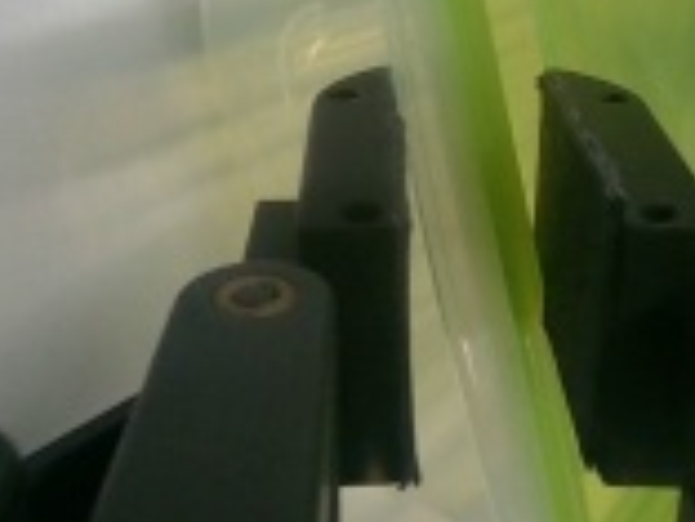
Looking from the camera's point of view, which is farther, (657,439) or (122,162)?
(122,162)

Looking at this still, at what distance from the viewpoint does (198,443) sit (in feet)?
0.20

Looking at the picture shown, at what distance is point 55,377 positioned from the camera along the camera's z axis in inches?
4.57

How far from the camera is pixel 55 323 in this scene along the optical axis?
0.383 feet

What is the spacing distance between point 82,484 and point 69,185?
5.7 centimetres

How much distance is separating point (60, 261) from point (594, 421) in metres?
0.07

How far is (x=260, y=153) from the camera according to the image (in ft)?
0.45

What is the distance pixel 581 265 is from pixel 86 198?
0.06m

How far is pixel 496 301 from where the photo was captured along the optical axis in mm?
104

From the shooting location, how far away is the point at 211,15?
0.14 m

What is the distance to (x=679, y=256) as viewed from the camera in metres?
0.08

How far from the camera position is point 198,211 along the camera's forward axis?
0.441ft

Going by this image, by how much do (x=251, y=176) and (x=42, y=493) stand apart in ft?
0.25

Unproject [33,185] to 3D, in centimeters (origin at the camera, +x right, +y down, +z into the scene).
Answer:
(-3.7, -0.9, 11.6)

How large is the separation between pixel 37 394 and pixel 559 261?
0.06m

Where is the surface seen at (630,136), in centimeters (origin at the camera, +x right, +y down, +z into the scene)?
(2.9, -1.3, 9.6)

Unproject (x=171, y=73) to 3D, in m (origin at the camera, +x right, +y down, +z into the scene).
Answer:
(-0.024, -0.026, 0.133)

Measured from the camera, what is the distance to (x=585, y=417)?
0.292 ft

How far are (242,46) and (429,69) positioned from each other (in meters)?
0.04
